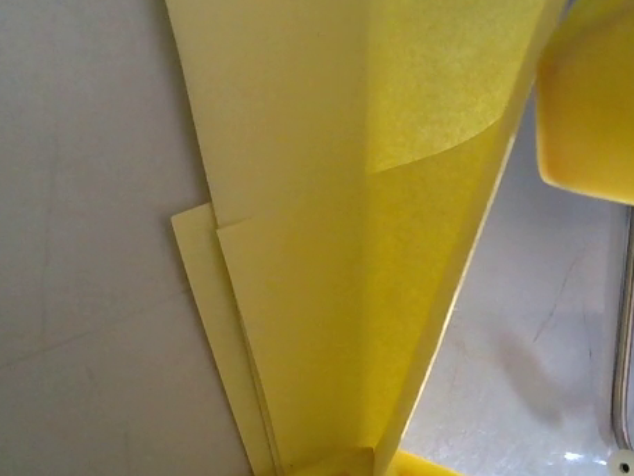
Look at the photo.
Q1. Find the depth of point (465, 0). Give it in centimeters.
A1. 12 centimeters.

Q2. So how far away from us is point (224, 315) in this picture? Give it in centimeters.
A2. 8 centimeters.

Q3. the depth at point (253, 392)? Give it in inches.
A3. 3 inches.

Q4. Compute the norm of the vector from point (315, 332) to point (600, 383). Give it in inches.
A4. 6 inches.

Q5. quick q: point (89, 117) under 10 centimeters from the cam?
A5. Yep.

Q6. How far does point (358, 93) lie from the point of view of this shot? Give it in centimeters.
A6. 10 centimeters.

